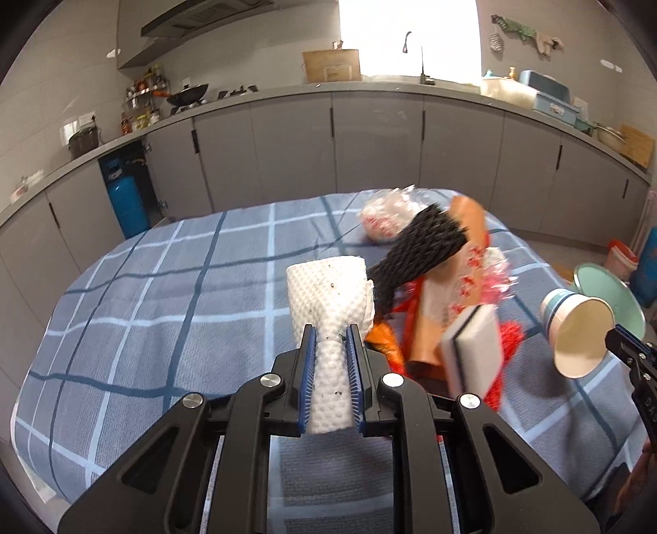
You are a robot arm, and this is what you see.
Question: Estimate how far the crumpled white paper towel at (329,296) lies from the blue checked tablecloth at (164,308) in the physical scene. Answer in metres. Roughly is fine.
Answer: Best guess: 0.27 m.

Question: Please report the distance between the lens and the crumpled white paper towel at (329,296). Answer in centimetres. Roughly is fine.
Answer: Looks like 14 cm.

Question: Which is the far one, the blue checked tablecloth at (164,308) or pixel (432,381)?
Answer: Looks like the blue checked tablecloth at (164,308).

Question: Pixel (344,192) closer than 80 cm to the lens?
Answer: no

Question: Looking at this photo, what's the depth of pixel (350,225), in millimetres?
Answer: Close to 408 mm.

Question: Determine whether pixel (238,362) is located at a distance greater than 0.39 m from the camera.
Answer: no

